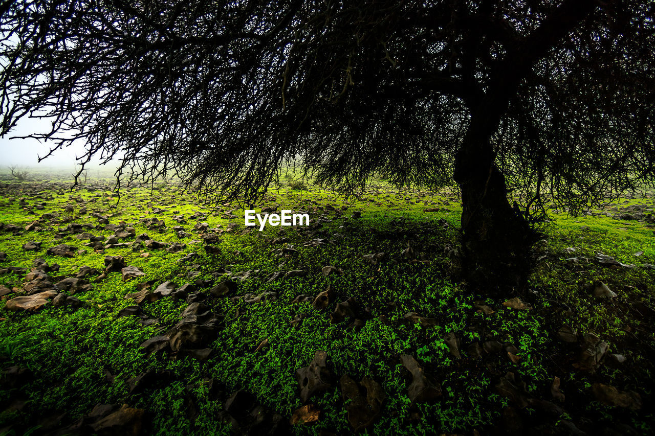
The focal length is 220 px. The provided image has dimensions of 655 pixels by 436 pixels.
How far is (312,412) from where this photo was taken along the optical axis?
1408 mm

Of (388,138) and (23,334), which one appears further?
(388,138)

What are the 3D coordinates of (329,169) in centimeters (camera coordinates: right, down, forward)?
(4, -113, 517)

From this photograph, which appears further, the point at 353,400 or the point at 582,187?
the point at 582,187

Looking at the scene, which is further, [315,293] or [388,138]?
[388,138]

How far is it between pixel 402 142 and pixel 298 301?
3836mm

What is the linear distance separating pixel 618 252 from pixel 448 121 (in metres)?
3.34

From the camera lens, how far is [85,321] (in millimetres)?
2229

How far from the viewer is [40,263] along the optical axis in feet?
10.8

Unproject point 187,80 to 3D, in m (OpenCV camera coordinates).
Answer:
(-1.58, -1.56, 2.48)

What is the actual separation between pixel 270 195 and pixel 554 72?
28.8 feet

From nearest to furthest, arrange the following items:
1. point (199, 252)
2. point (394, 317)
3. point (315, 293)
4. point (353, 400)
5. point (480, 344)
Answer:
point (353, 400) → point (480, 344) → point (394, 317) → point (315, 293) → point (199, 252)

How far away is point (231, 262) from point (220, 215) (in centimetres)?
361

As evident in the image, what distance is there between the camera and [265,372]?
1.70m

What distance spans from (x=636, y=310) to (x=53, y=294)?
6089mm

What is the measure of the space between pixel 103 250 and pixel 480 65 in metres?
7.09

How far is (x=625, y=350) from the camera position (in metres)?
1.63

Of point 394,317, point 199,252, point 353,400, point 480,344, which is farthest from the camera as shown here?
point 199,252

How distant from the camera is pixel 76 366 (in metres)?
1.76

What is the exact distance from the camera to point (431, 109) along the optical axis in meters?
4.11

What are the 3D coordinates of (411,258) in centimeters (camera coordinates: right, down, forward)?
(127, 61, 333)

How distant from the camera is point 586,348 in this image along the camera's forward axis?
1644 millimetres

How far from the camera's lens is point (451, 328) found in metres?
1.97
